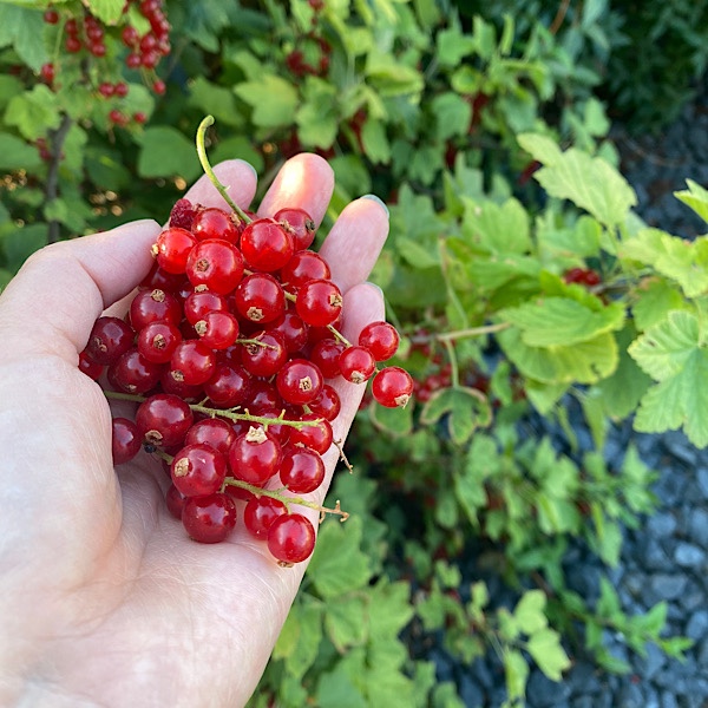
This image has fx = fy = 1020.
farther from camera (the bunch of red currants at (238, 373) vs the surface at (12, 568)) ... the bunch of red currants at (238, 373)
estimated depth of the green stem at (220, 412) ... 219 mm
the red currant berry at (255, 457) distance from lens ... 212 mm
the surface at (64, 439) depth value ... 200 mm
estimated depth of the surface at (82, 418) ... 205 mm
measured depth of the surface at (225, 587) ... 213 mm
